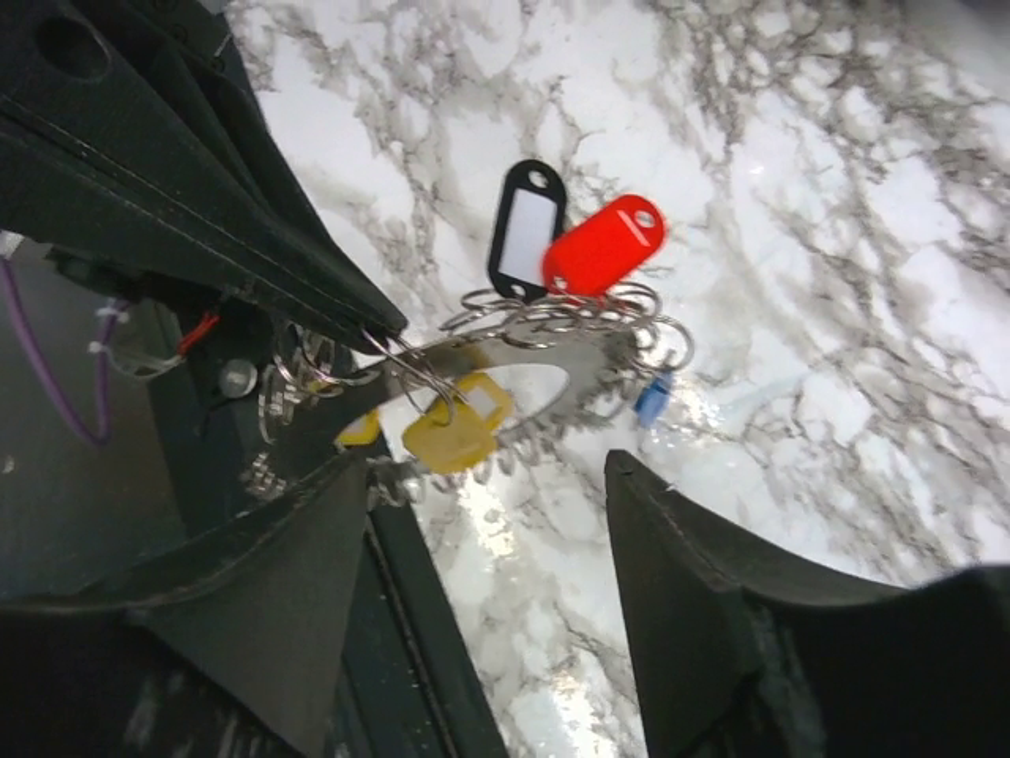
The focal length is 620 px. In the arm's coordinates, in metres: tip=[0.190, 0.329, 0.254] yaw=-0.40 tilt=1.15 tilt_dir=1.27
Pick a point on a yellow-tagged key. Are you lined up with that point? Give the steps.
Yellow-tagged key: at (450, 449)
Where the gripper would land, going straight down: (591, 515)
Error right in the picture: about -0.017 m
Error up in the picture: about 0.008 m
Picture right, in the arm's axes = (cos(yaw), sin(yaw)) = (cos(-0.40), sin(-0.40)) = (0.921, -0.389)
Picture up, in the arm's axes = (-sin(yaw), cos(yaw)) = (0.389, 0.921)
Move = error right * picture right + error up * picture up = -0.017 * (0.921, -0.389) + 0.008 * (0.389, 0.921) = (-0.013, 0.014) m
Goal = tip + move = (0.190, 0.329) + (-0.013, 0.014) = (0.177, 0.343) m
Length of the move = sqrt((-0.013)^2 + 0.014^2) = 0.019 m
Lined up (within 0.02 m)? 0.019 < 0.02, so yes
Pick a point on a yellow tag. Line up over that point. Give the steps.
Yellow tag: at (363, 433)
Where the gripper would land, going straight down: (591, 515)
Error right in the picture: about -0.034 m
Error up in the picture: about 0.009 m
Picture right, in the arm's axes = (cos(yaw), sin(yaw)) = (cos(-0.40), sin(-0.40)) = (0.921, -0.389)
Picture up, in the arm's axes = (-sin(yaw), cos(yaw)) = (0.389, 0.921)
Move = error right * picture right + error up * picture up = -0.034 * (0.921, -0.389) + 0.009 * (0.389, 0.921) = (-0.028, 0.022) m
Goal = tip + move = (0.190, 0.329) + (-0.028, 0.022) = (0.162, 0.351) m
Length of the move = sqrt((-0.028)^2 + 0.022^2) = 0.036 m
Lined up before the move (within 0.02 m)? 0.036 >= 0.02, so no
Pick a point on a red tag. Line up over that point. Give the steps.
Red tag: at (619, 237)
Where the gripper would land, going straight down: (591, 515)
Error right in the picture: about 0.034 m
Error up in the picture: about 0.074 m
Picture right, in the arm's axes = (cos(yaw), sin(yaw)) = (cos(-0.40), sin(-0.40)) = (0.921, -0.389)
Picture up, in the arm's axes = (-sin(yaw), cos(yaw)) = (0.389, 0.921)
Move = error right * picture right + error up * picture up = 0.034 * (0.921, -0.389) + 0.074 * (0.389, 0.921) = (0.060, 0.055) m
Goal = tip + move = (0.190, 0.329) + (0.060, 0.055) = (0.250, 0.384) m
Length of the move = sqrt(0.060^2 + 0.055^2) = 0.081 m
Lined up before the move (within 0.02 m)? 0.081 >= 0.02, so no
